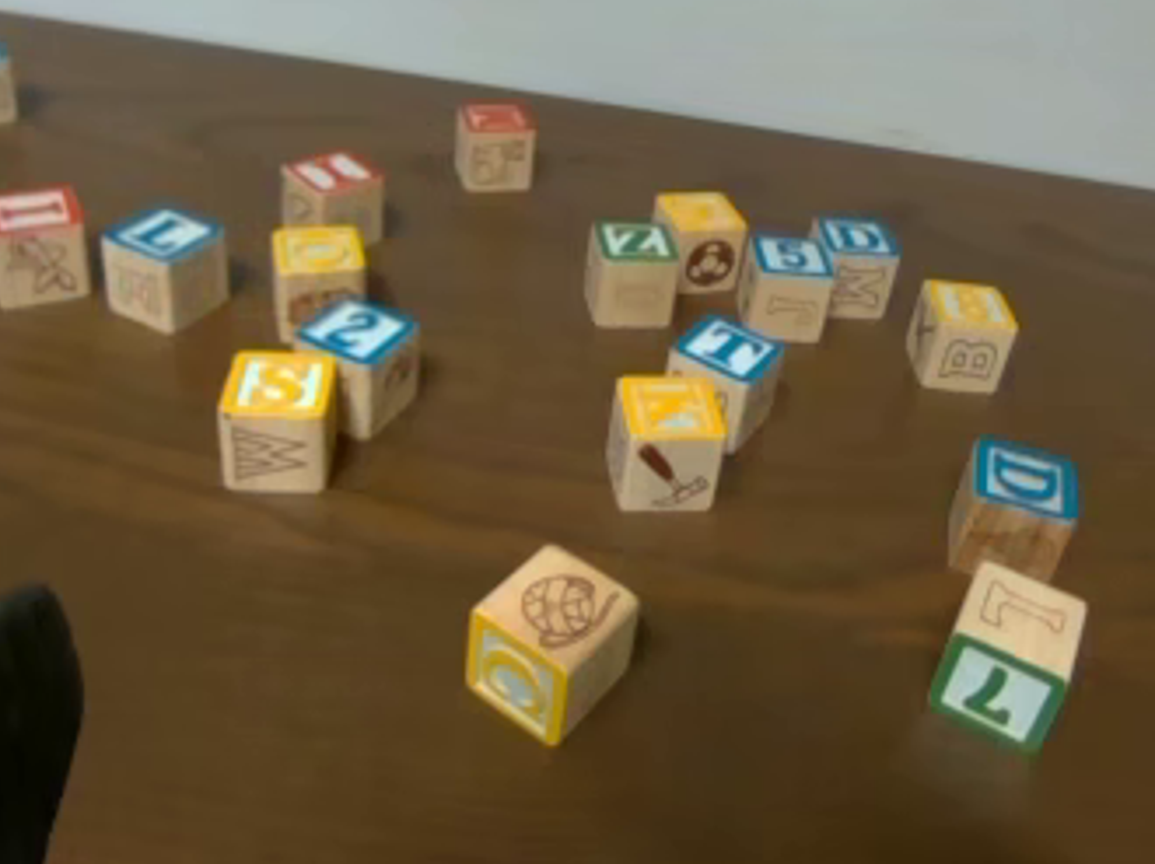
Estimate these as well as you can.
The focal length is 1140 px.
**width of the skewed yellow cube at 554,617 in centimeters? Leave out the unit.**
3.6

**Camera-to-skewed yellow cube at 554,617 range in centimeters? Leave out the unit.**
27.1

